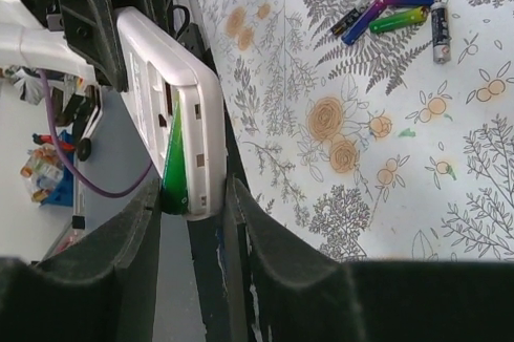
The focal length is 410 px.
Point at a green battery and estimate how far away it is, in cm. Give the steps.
Position in the image: (413, 17)
Edge pixels: (369, 27), (427, 13)
Size in pixels = sqrt((427 - 369)^2 + (27 - 13)^2) = 60 px
Real size ≈ 4.2 cm
Distance from the camera = focal length * real size / size in pixels = 410 * 4.2 / 60 = 28.7 cm
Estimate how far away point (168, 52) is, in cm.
13.9
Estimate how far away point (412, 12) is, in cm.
30.0
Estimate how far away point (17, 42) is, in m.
0.468
